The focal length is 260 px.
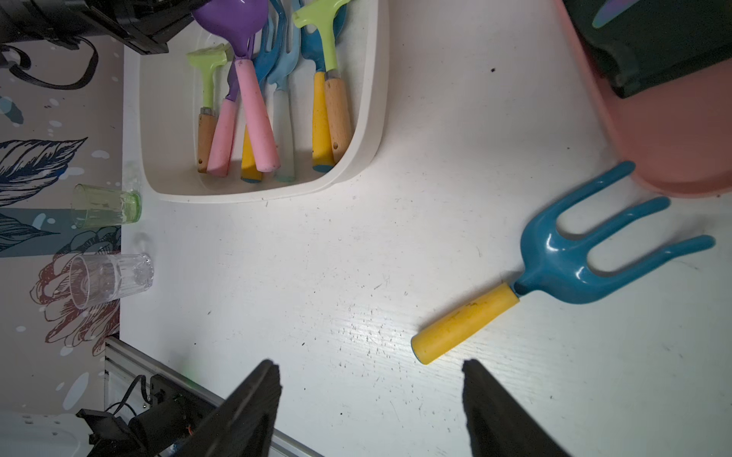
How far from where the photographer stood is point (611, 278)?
189 millimetres

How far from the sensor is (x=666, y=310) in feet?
0.591

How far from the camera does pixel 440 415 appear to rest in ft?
0.821

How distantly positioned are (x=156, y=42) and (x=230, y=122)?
0.376ft

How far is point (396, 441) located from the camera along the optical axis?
270mm

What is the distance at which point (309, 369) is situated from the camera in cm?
32.0

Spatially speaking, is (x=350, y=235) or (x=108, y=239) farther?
(x=108, y=239)

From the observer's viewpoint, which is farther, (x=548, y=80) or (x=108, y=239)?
(x=108, y=239)

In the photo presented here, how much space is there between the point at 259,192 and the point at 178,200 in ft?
0.447

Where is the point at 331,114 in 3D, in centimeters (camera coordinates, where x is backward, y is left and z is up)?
(-27.1, 3.7, 11.0)

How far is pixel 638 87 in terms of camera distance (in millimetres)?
175

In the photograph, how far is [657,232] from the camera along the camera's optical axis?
0.596ft

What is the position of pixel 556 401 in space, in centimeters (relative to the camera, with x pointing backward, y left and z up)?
(-20.9, -15.4, -13.3)

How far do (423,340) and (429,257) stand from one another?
0.237 ft

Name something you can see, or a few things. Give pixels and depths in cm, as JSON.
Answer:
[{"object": "blue fork", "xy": [570, 269], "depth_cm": 19.8}]

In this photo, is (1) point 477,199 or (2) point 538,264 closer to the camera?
(2) point 538,264

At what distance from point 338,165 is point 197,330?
1.302ft

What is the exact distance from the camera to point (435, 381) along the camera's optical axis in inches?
9.91
